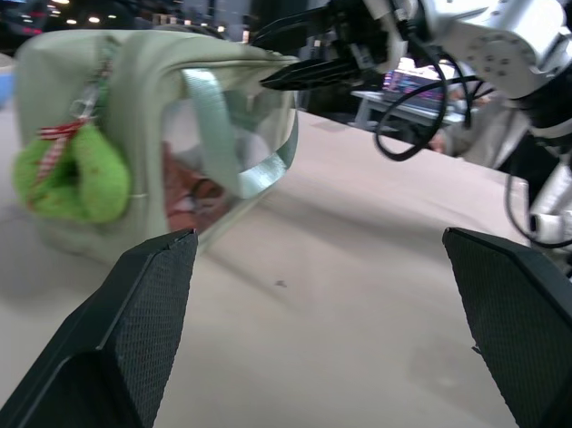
1. Is distance camera to the spot at (69, 234) smaller than 31 cm? (Y/N)
Y
2. Relative to the camera, is the spot at (431, 39) nearer than the spot at (206, 61)? (Y/N)
N
3. Distance between the spot at (69, 234) and the spot at (431, 39) please
about 29.9 cm
